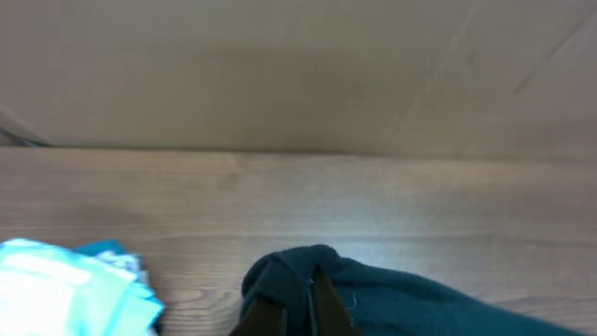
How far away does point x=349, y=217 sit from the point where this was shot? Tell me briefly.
Depth: 21.1 in.
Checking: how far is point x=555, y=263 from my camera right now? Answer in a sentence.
I'd say 20.0 in.
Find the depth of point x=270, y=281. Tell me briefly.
3.0 in from the camera.
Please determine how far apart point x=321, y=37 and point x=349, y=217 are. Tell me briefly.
Just about 12.0 in.
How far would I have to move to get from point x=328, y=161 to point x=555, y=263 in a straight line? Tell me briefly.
Best guess: 16.7 in.
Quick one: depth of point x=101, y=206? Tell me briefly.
20.7 in or so.
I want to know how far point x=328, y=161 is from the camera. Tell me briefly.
23.2 in from the camera.
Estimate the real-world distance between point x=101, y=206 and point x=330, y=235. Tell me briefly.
About 15.9 in apart.
